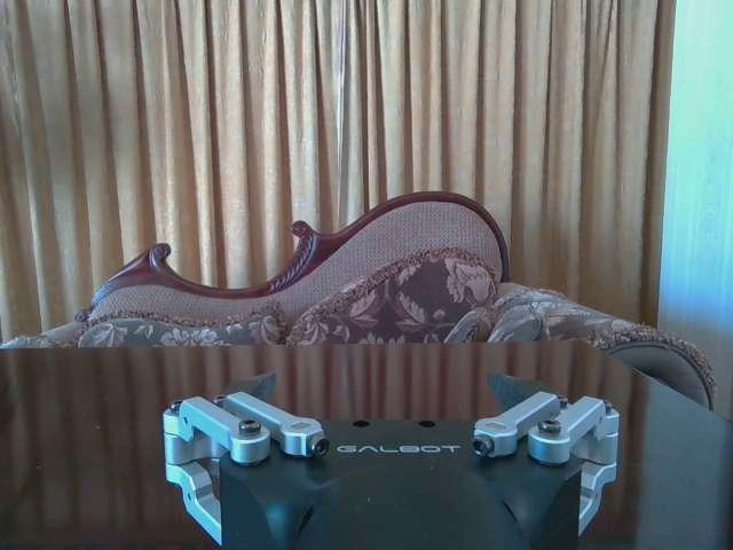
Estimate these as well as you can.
Query: Report the depth value at the point at [133, 68]. (in feet) Return JSON.
Result: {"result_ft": 7.1}
Query: Between the point at [416, 151] and the point at [691, 234], what's closest to the camera? Return JSON.
Result: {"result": "point at [691, 234]"}
Query: Between the point at [53, 32] and the point at [333, 328], what's closest to the camera? Return JSON.
Result: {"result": "point at [333, 328]"}
